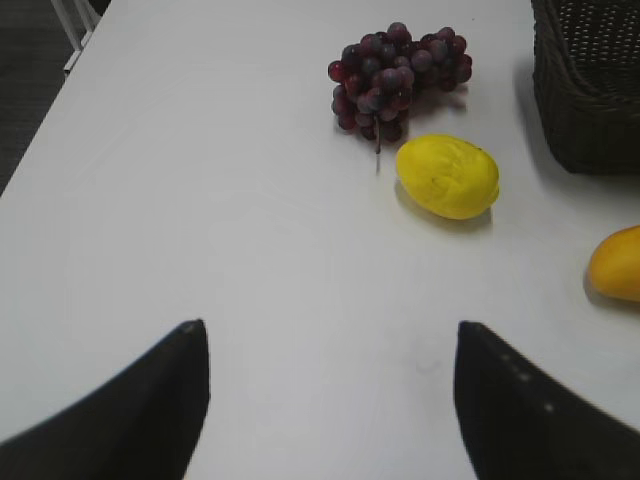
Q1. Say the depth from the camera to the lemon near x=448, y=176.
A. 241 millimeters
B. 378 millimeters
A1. B. 378 millimeters

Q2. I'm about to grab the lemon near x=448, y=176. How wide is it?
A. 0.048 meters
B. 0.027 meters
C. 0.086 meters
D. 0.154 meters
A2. C. 0.086 meters

